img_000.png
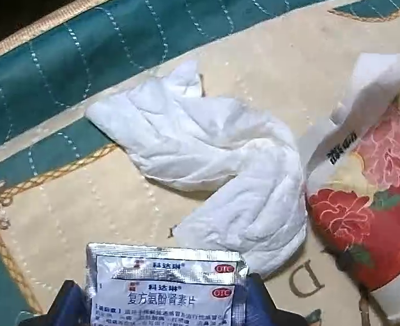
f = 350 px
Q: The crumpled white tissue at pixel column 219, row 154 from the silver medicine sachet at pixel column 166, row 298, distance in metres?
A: They're about 0.055m apart.
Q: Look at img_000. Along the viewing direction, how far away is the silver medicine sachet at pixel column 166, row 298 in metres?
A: It's roughly 0.111m from the lens.
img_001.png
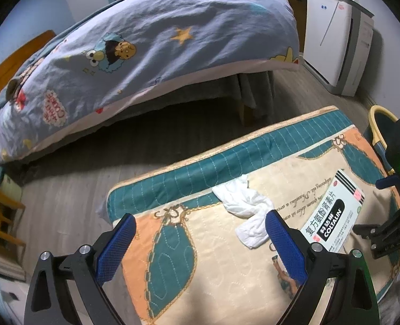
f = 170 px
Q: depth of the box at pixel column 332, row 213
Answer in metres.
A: Around 0.160m.
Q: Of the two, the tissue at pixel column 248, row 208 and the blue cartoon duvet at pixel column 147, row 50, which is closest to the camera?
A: Should be the tissue.
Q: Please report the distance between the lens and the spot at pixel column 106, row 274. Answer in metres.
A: Roughly 0.059m.
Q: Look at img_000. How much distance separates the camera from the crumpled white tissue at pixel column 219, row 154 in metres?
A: 0.130m or so.
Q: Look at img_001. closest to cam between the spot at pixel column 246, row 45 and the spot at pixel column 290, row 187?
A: The nearer one is the spot at pixel column 290, row 187.
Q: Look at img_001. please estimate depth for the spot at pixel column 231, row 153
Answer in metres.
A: Depth: 0.252m.
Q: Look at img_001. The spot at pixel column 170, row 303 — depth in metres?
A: Depth: 0.152m.
